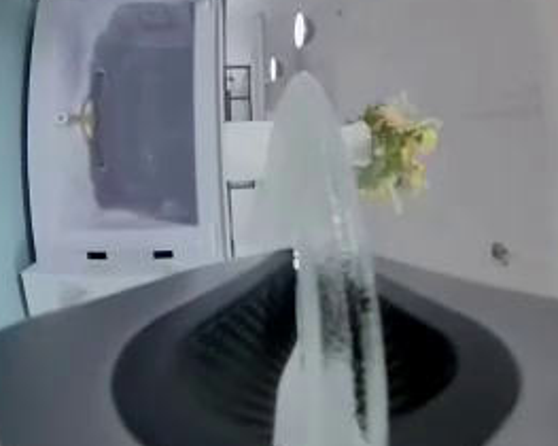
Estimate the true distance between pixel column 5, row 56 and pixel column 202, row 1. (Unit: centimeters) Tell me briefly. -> The straight-line distance between pixel column 5, row 56 and pixel column 202, row 1 is 24.1 cm.
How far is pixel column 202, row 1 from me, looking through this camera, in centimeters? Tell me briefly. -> Looking through the camera, pixel column 202, row 1 is about 31.0 cm away.
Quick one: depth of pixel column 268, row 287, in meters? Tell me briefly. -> The depth of pixel column 268, row 287 is 0.108 m.
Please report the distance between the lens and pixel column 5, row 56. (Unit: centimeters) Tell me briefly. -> The camera sees pixel column 5, row 56 at a depth of 26.4 cm.
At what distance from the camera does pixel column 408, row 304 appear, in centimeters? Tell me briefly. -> Looking through the camera, pixel column 408, row 304 is about 8.6 cm away.
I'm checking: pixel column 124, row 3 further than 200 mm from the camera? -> Yes.
